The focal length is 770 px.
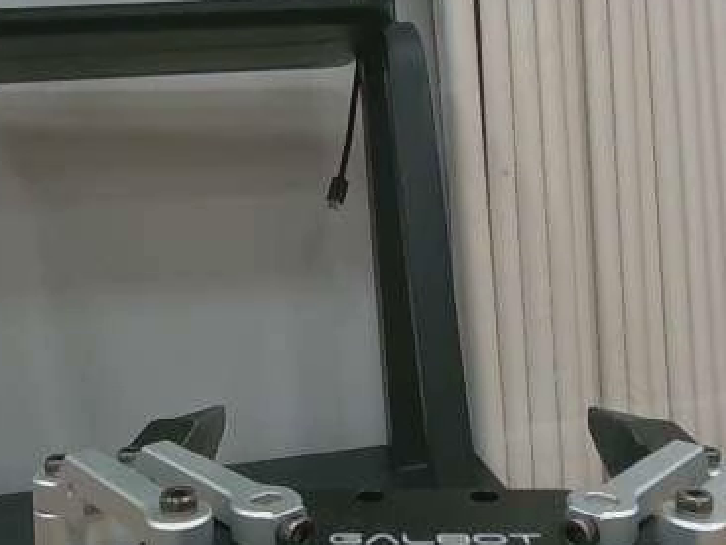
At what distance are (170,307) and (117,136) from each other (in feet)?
0.722

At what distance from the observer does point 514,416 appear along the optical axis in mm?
908

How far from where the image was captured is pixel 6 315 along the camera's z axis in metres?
0.930

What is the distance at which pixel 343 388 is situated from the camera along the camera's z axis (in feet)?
3.380

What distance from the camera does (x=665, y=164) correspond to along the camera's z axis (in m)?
0.925

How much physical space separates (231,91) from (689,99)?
56.1cm

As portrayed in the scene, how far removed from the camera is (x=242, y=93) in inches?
37.72

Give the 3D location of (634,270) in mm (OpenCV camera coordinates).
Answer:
(329, -3, 931)

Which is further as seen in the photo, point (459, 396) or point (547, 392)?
point (547, 392)

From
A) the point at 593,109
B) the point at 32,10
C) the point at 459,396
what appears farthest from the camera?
the point at 593,109

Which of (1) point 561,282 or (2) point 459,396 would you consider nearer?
(2) point 459,396

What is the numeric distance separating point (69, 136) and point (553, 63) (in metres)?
0.579

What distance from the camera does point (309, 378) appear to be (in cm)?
101.9

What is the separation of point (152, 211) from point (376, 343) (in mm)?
335

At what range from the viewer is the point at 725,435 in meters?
0.971

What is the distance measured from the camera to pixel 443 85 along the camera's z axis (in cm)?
88.1

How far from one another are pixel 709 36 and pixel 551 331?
407 mm

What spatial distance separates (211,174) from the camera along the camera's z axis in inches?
37.84

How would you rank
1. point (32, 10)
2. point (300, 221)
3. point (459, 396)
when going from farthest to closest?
point (300, 221)
point (459, 396)
point (32, 10)

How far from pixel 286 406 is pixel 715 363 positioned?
549mm

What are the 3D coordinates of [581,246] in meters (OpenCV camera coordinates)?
(0.260, -0.031, 0.917)

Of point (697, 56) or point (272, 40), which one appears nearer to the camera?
point (272, 40)

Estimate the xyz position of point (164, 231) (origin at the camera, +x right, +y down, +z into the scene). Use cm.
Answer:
(-24.6, -5.2, 95.7)
